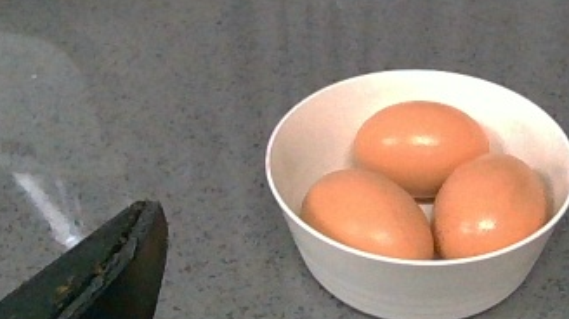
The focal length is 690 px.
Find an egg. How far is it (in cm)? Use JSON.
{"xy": [491, 203], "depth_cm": 24.6}
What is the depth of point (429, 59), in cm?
42.5
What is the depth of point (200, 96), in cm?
38.6
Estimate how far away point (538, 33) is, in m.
0.457
